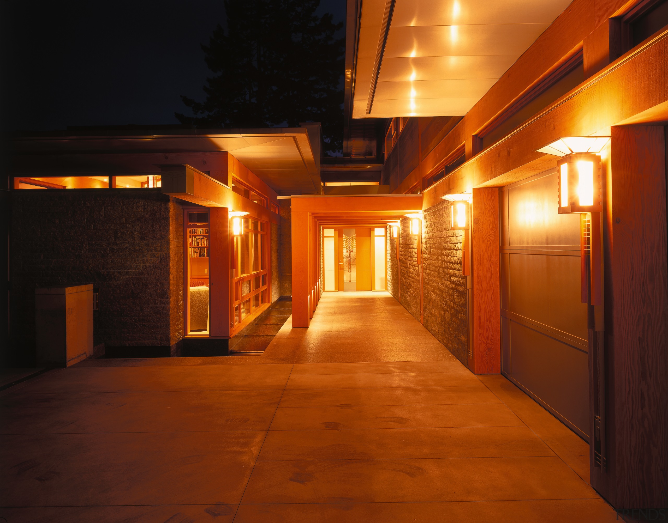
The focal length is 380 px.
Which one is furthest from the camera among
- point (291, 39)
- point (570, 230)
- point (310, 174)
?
point (291, 39)

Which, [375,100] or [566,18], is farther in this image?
[375,100]

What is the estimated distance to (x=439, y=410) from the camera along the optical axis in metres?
4.06

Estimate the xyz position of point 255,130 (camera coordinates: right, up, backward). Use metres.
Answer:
(-1.37, 2.29, -6.63)

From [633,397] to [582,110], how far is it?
202 cm

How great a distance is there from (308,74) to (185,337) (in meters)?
18.0

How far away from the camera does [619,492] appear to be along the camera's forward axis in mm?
2490

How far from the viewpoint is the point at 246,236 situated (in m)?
10.0

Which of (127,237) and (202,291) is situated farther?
(202,291)

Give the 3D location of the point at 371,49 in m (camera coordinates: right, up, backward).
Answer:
(0.39, 2.18, -3.91)

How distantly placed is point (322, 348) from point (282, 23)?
64.1 ft

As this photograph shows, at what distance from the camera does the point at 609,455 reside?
2.55m

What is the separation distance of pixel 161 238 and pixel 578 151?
250 inches

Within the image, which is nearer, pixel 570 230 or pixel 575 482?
pixel 575 482

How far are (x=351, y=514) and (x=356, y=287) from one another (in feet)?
47.3

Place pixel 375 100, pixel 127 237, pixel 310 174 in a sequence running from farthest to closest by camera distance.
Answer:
pixel 310 174, pixel 127 237, pixel 375 100

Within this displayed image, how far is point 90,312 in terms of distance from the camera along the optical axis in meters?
6.53

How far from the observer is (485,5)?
3182mm

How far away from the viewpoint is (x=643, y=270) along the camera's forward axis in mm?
2469

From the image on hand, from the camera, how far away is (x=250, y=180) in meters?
9.71

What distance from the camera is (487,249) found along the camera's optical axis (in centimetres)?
515

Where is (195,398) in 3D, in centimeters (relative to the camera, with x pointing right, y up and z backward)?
(-166, -164, -454)

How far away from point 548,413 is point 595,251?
2.19 m
